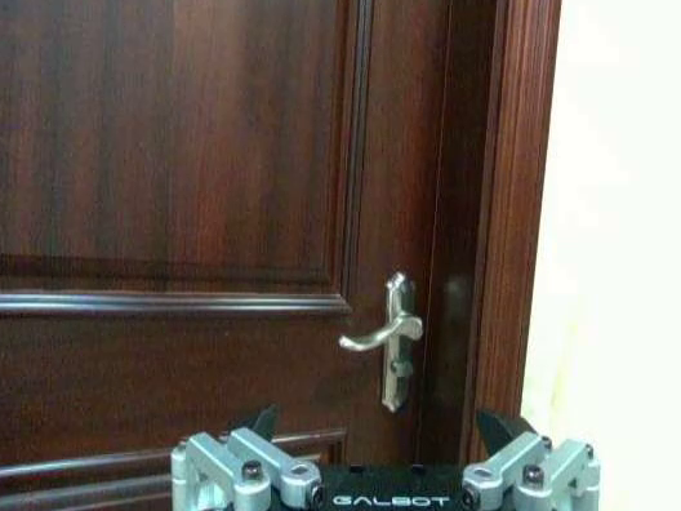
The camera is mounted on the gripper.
### Which one is closer to the lens, the spot at pixel (618,463) or the spot at pixel (212,249), in this image?
the spot at pixel (212,249)

### Camera distance of the spot at pixel (101,174)? Round it.
about 45 cm

### Measure how far the spot at pixel (212,249) and the spot at pixel (76,169) are from each other. Round it.
about 15 cm

### Camera distance of the spot at pixel (71,492)? Round it.
about 47 cm

### How far does the camera sit from the spot at pixel (76,169)? Round it.
about 45 cm

### What's the range from the camera to the spot at pixel (214,203)? Round it.
about 50 cm

